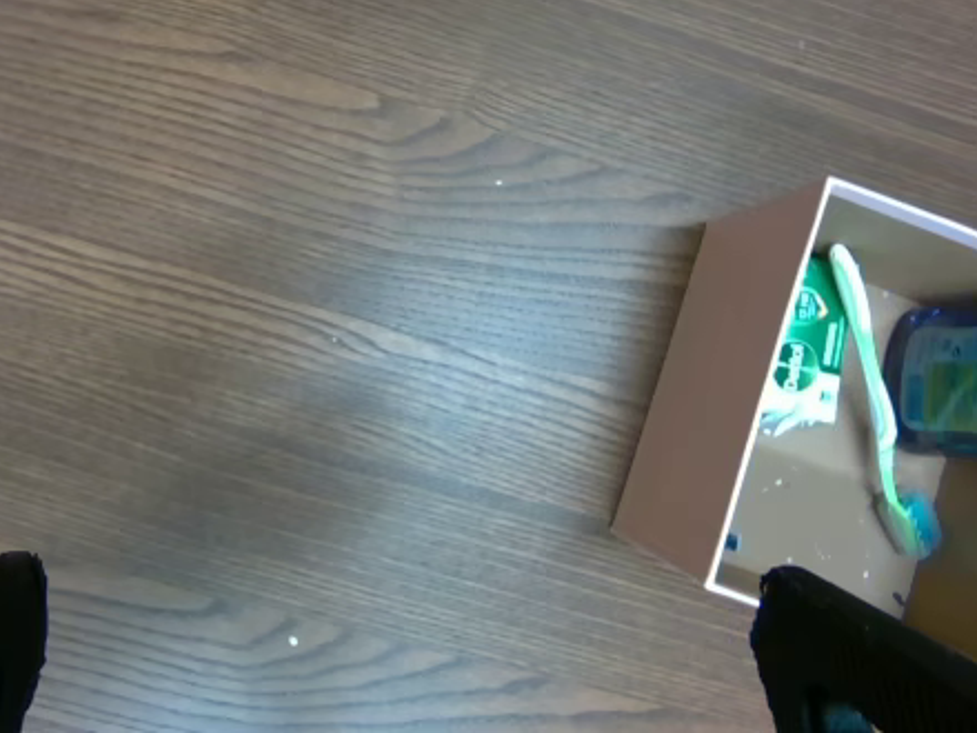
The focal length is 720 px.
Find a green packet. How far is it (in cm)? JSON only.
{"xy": [800, 385], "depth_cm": 38.2}
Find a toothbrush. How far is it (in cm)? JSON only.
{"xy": [904, 509], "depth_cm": 40.2}
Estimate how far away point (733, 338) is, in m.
0.34
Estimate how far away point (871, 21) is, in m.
0.43
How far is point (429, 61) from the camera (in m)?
0.40
